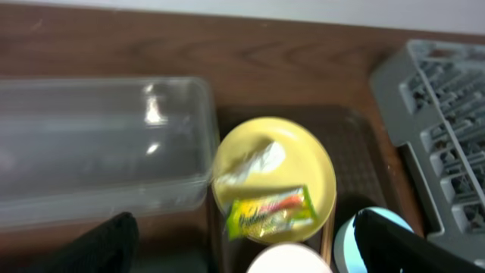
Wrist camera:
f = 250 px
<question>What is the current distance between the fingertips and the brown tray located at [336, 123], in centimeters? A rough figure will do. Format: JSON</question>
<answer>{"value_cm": 39}</answer>
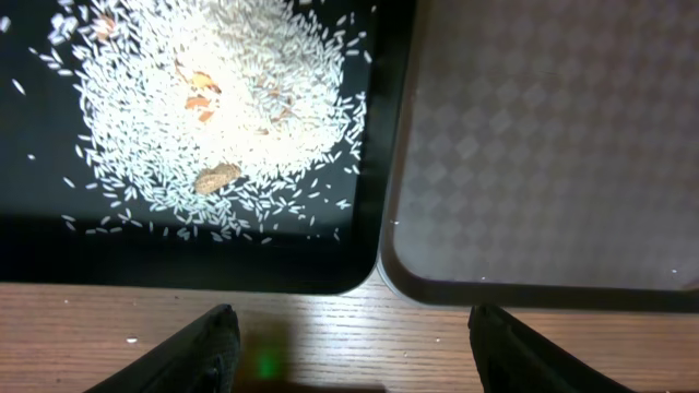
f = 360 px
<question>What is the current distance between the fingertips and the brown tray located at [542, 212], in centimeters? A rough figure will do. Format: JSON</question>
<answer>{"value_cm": 19}</answer>
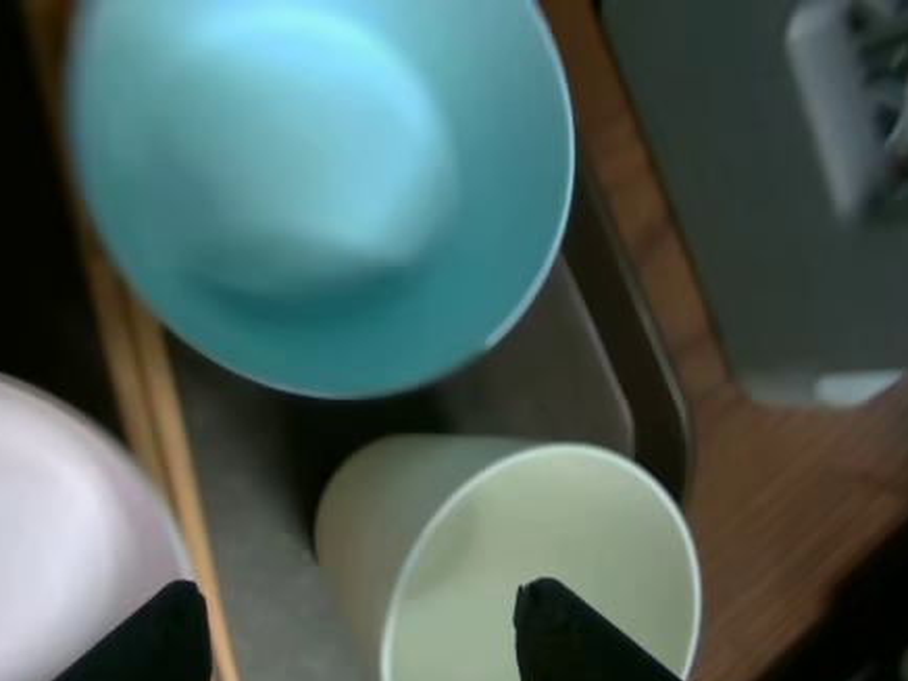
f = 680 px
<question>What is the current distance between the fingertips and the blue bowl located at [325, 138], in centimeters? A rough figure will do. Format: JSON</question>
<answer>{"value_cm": 14}</answer>
